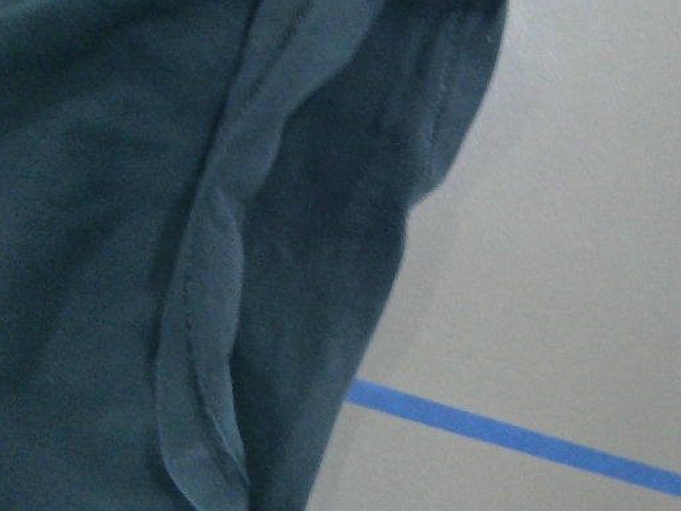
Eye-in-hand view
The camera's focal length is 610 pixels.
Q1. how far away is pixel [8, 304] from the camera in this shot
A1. 8.0 inches

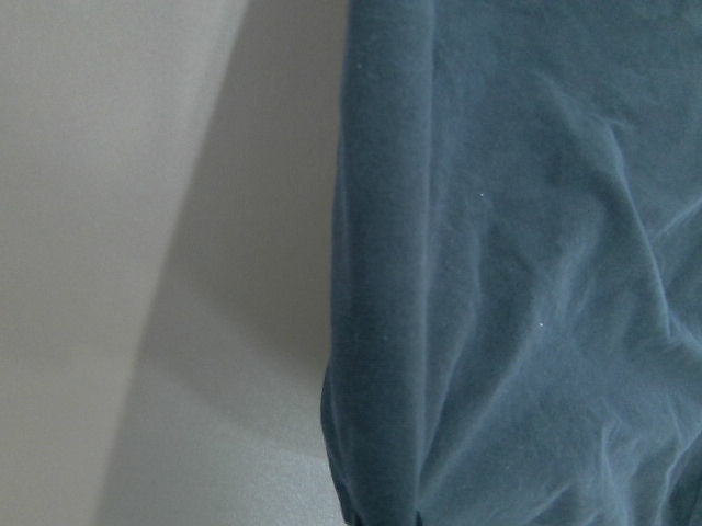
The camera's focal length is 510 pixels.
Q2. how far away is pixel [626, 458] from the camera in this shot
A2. 11.7 inches

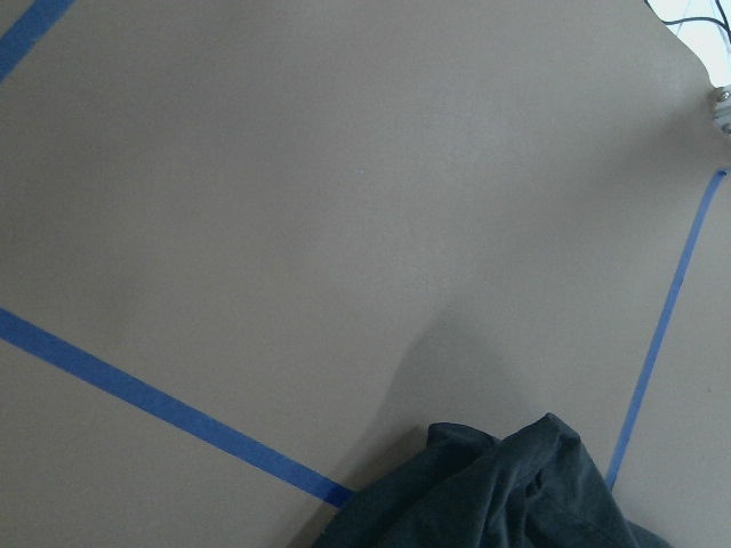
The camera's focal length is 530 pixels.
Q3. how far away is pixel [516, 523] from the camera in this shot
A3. 10.4 inches

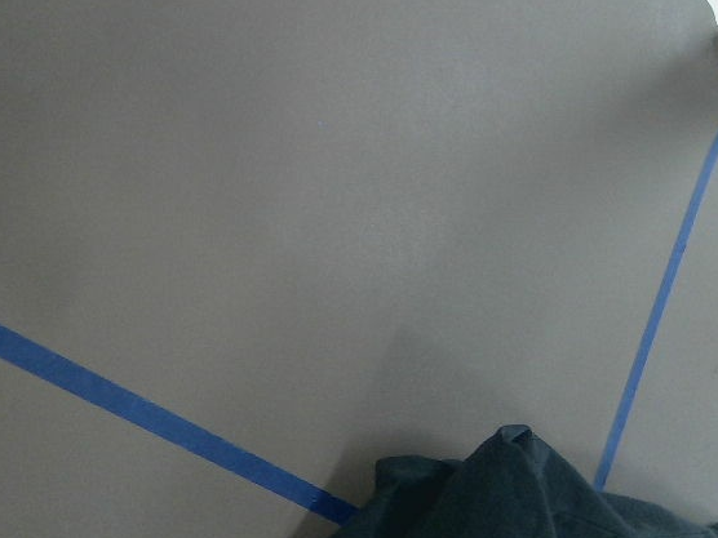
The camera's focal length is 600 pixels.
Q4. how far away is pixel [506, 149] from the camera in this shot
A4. 12.9 inches

